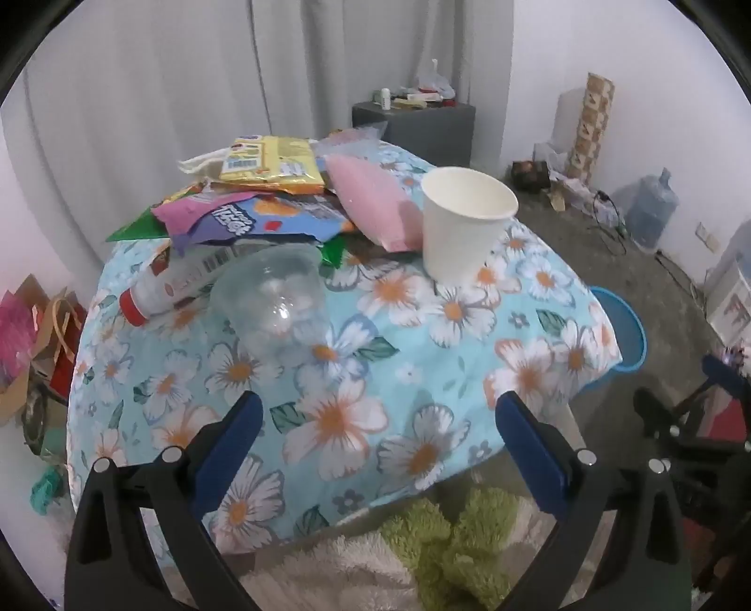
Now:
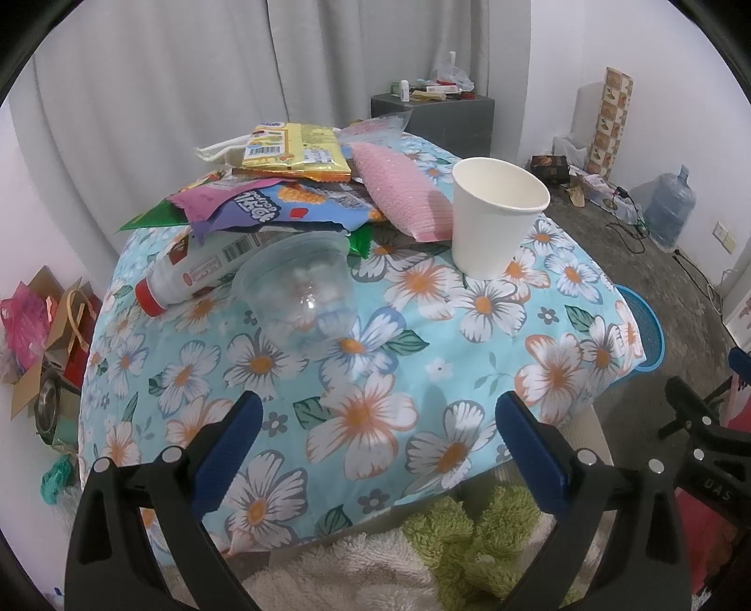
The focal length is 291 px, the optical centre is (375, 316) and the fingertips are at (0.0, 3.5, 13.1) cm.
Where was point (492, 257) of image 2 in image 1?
[462, 264]
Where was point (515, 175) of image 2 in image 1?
[485, 184]
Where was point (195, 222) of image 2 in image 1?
[176, 235]
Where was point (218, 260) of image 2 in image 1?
[198, 270]
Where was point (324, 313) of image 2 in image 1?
[298, 322]
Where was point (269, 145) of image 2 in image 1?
[246, 159]
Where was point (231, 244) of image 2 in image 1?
[210, 255]
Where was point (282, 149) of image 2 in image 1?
[259, 162]
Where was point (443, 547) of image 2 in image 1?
[421, 548]
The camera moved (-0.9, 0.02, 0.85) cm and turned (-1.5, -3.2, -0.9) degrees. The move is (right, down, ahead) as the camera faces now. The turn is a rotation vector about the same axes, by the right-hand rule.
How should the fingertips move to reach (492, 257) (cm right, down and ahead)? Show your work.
Match in image 1: (462, 264)
Lens distortion: too large to triangulate
Estimated depth ≈ 21.6 cm
Right of the camera ≈ 9.4 cm
Down from the camera ≈ -4.7 cm
From the fingertips = (right, down, depth) − fingertips = (9.4, -4.7, 21.6) − (0.0, 3.5, 13.1) = (9.4, -8.2, 8.5) cm
If I closed now, would that point be between the fingertips? no
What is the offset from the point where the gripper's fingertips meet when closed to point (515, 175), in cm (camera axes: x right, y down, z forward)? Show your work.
Match in image 1: (485, 184)
Lens distortion: too large to triangulate
Estimated depth ≈ 21.4 cm
Right of the camera ≈ 12.5 cm
Down from the camera ≈ -12.5 cm
From the fingertips = (right, down, depth) − fingertips = (12.5, -12.5, 21.4) − (0.0, 3.5, 13.1) = (12.5, -16.0, 8.3) cm
If I closed now, would that point be between the fingertips? no
